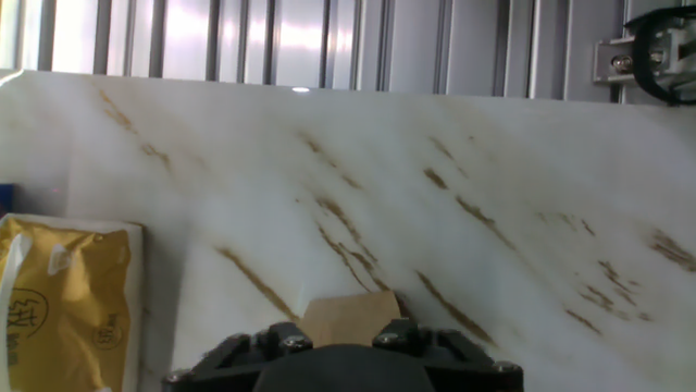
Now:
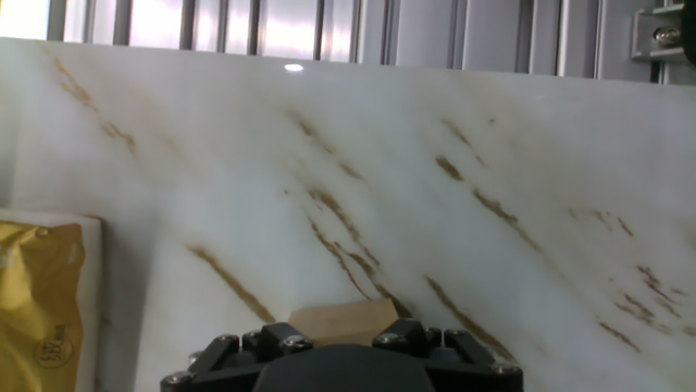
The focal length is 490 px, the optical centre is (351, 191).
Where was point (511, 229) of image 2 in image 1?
[489, 230]
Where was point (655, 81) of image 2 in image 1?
[614, 101]
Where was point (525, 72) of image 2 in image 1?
[501, 95]
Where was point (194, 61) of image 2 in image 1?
[216, 91]
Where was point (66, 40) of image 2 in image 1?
[109, 72]
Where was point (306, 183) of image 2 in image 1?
[314, 193]
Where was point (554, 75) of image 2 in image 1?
[525, 97]
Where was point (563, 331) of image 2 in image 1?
[535, 317]
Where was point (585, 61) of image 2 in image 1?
[553, 84]
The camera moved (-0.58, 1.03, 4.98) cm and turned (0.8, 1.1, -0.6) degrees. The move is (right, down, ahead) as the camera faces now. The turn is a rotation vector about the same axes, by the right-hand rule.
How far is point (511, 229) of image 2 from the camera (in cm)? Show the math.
In image 1: (489, 230)
Lens distortion: small
Without the rotation = (489, 230) rotated by (-0.8, -1.1, 0.6) degrees = (479, 238)
Disparity in x = 479 - 511 = -32 px
Pixels from centre = 479 - 351 = 128 px
Depth = (focal length · move right - pixels from centre · move ahead) / disparity = (490 · (-0.58) - 128 · 4.98) / (-32) = (-284.2 - 637.44) / (-32) = -921.64 / (-32) = 28.8 cm
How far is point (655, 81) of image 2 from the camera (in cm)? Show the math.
In image 1: (614, 101)
Lens distortion: small
Without the rotation = (614, 101) rotated by (-0.8, -1.1, 0.6) degrees = (602, 112)
Disparity in x = 602 - 655 = -53 px
Pixels from centre = 602 - 351 = 251 px
Depth = (focal length · move right - pixels from centre · move ahead) / disparity = (490 · (-0.58) - 251 · 4.98) / (-53) = (-284.2 - 1249.98) / (-53) = -1534.18 / (-53) = 28.9 cm
